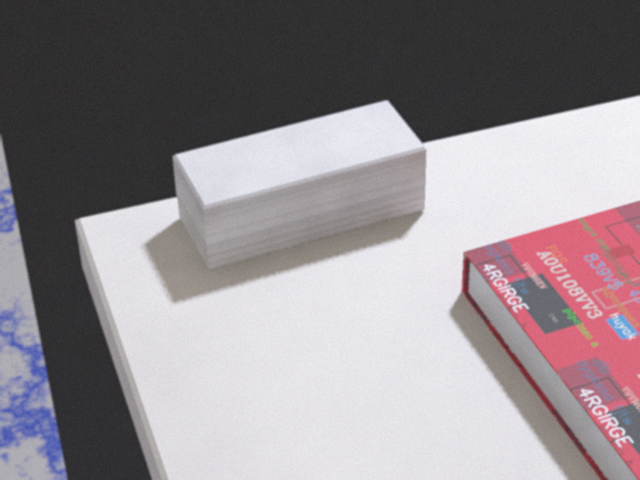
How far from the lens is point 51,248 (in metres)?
0.942

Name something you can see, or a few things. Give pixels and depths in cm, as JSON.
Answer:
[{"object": "block", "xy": [299, 183], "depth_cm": 59.3}]

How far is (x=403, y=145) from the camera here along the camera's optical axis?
0.610m

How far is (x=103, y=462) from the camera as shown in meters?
1.075

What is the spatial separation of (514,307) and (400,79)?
419mm

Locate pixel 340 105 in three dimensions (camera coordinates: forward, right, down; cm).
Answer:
(94.7, 1.3, -8.5)

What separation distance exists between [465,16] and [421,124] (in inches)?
3.18

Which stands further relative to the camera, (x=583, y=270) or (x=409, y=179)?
(x=409, y=179)

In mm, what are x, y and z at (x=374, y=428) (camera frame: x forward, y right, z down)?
(535, 19, 67)

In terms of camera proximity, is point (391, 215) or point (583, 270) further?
point (391, 215)

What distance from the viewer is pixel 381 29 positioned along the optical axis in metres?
0.922

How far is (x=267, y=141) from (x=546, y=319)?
0.143 metres

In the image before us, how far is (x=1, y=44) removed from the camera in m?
0.843

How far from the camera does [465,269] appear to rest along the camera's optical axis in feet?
1.906

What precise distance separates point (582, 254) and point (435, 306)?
60 mm

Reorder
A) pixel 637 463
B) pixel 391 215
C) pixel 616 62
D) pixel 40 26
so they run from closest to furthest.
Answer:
pixel 637 463, pixel 391 215, pixel 40 26, pixel 616 62

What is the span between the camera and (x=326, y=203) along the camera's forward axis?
1.985 ft

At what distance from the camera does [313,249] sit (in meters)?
0.612
